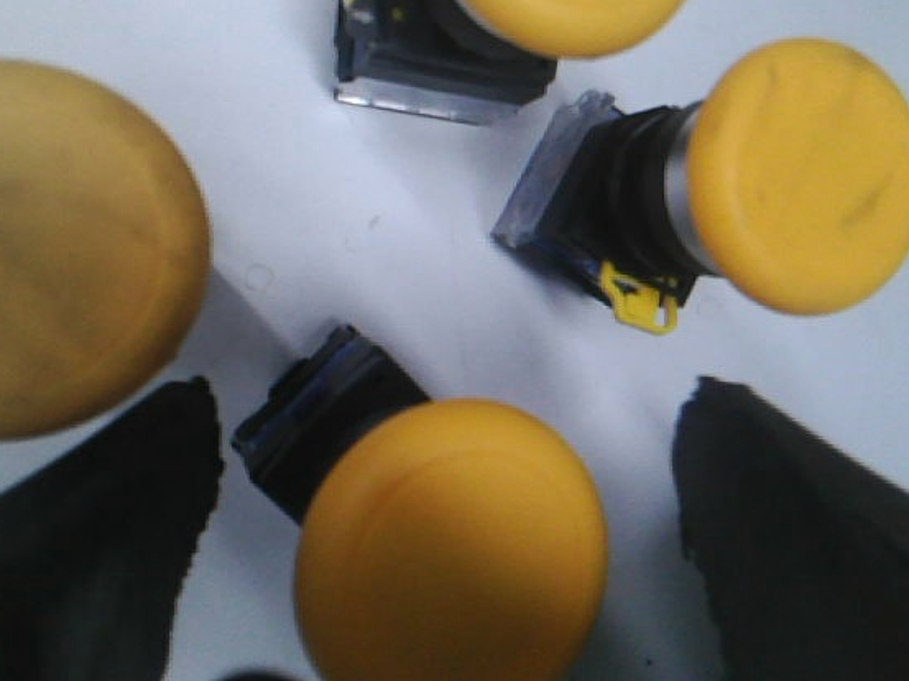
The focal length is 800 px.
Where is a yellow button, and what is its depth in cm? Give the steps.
Pixel: (452, 558)
Opposite edges: (301, 540), (605, 540)
Apparent size = 605 - 301 = 304 px
Physical size ≈ 3.6 cm
Distance from the camera = focal length · physical size / apparent size = 800 · 3.6 / 304 = 9.5 cm
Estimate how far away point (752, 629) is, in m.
0.096
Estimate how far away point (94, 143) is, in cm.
8.2
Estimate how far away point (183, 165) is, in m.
0.089
